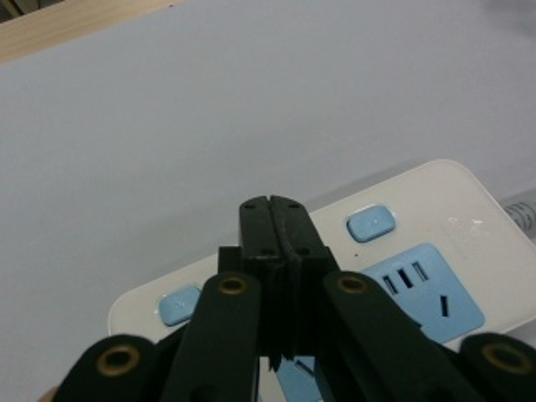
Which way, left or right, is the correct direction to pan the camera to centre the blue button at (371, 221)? Right.
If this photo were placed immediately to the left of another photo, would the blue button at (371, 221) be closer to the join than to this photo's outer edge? Yes.
